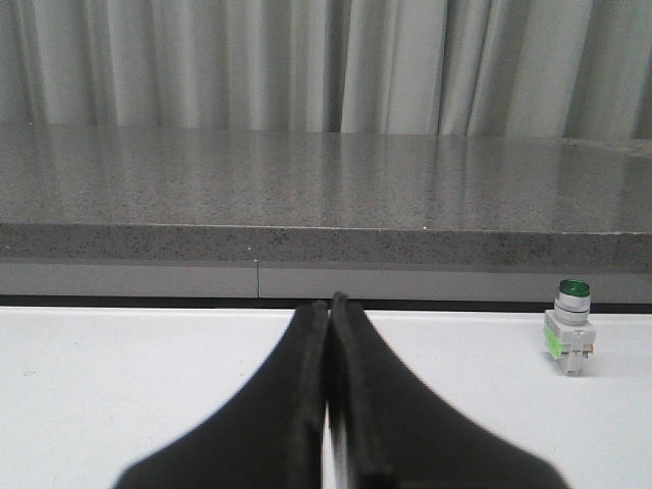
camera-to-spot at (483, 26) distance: 1047 millimeters
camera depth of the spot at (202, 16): 1045 millimeters
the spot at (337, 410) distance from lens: 96 millimeters
